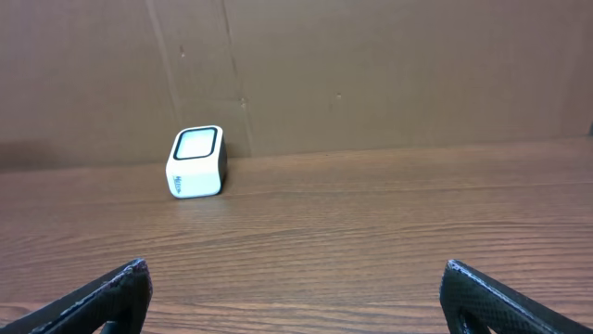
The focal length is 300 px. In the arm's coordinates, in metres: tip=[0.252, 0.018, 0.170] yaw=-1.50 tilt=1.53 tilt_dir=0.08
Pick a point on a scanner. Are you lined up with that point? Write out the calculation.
Scanner: pixel (196, 161)
Where the gripper would land if it went straight down: below the image
Offset right in the image: about -0.180 m
Offset up in the image: about 0.383 m
Image right, in the arm's axes = (cos(yaw), sin(yaw)) = (cos(-1.50), sin(-1.50)) = (0.071, -0.997)
Image up, in the arm's axes = (-sin(yaw), cos(yaw)) = (0.997, 0.071)
Move = offset right * image right + offset up * image up = -0.180 * (0.071, -0.997) + 0.383 * (0.997, 0.071) = (0.369, 0.207) m
New position = tip + move = (0.252, 0.018) + (0.369, 0.207) = (0.621, 0.225) m
Distance to move = sqrt(0.369^2 + 0.207^2) = 0.423 m
Lined up (within 0.02 m)? 0.423 >= 0.02, so no
